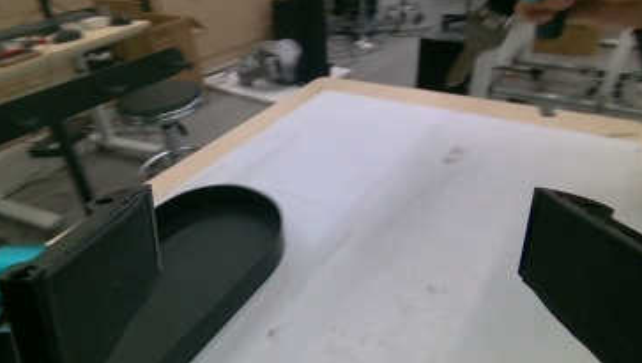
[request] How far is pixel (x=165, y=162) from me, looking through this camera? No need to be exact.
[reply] Roughly 167 centimeters.
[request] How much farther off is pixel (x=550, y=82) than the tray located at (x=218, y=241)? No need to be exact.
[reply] 186 centimeters more distance.
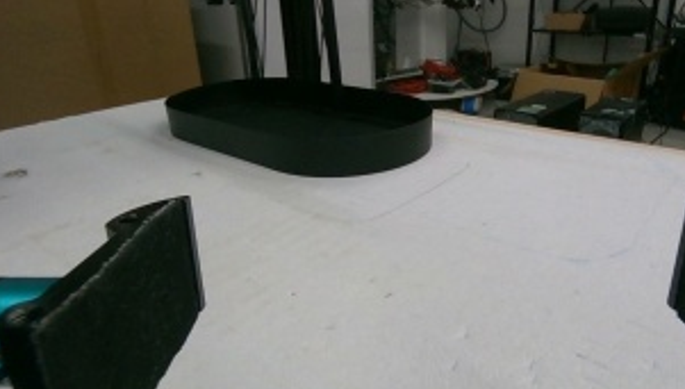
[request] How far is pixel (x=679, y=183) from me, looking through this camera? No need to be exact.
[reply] Roughly 31 centimeters.
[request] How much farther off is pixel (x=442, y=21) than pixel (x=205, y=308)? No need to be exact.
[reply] 283 centimeters more distance.
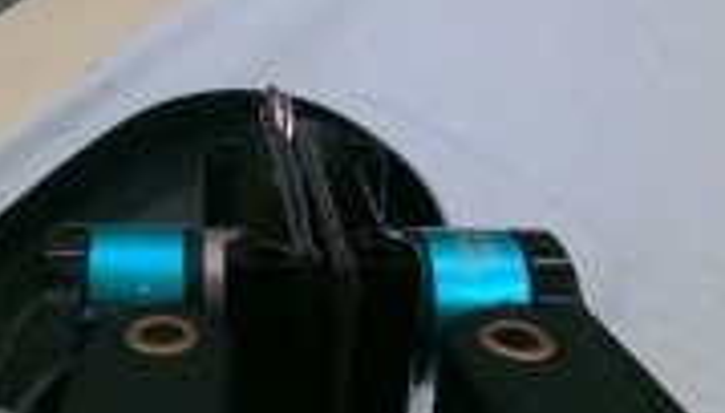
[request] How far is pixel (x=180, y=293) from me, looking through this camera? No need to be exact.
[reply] Roughly 9 centimeters.
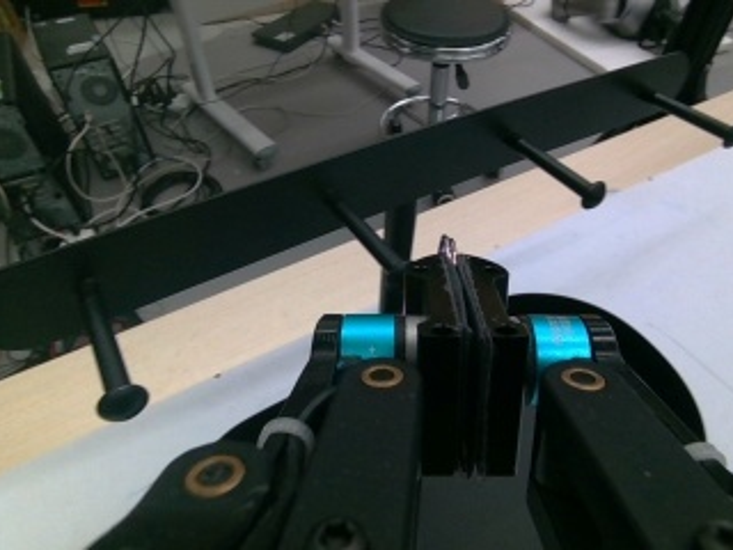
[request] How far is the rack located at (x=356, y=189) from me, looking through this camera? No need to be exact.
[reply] Roughly 15 centimeters.
